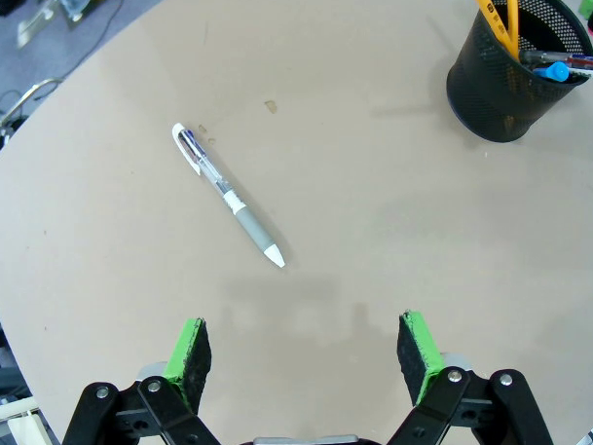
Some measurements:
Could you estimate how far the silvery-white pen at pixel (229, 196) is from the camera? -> 25.1 cm
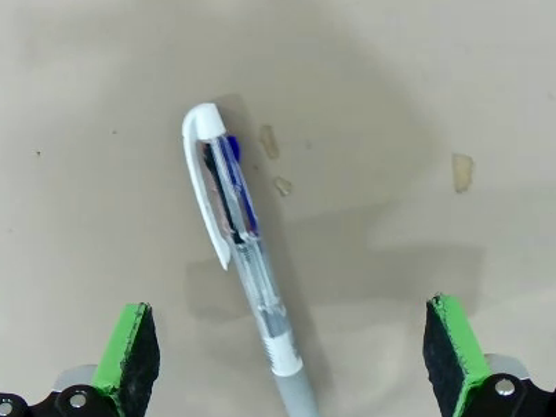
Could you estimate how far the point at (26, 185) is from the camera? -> 14.5 cm
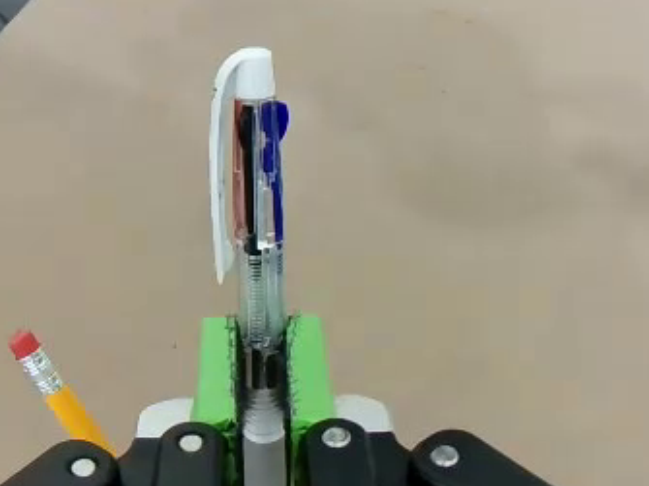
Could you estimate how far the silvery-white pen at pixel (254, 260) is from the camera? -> 13.0 cm
